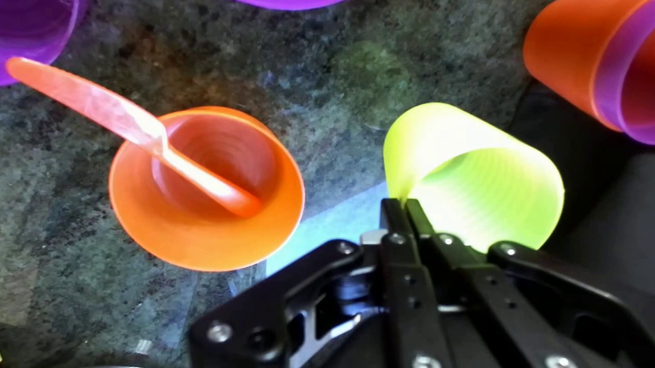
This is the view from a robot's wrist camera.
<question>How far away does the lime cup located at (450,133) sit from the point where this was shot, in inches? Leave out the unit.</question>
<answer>6.8</answer>
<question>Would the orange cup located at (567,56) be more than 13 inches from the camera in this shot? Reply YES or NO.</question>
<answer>NO</answer>
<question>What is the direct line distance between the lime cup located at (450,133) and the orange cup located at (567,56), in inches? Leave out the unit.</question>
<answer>4.1</answer>
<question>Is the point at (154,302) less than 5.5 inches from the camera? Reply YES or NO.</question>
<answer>NO</answer>
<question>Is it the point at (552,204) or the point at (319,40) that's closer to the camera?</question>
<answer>point at (552,204)</answer>
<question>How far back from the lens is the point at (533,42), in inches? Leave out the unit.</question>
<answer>9.9</answer>
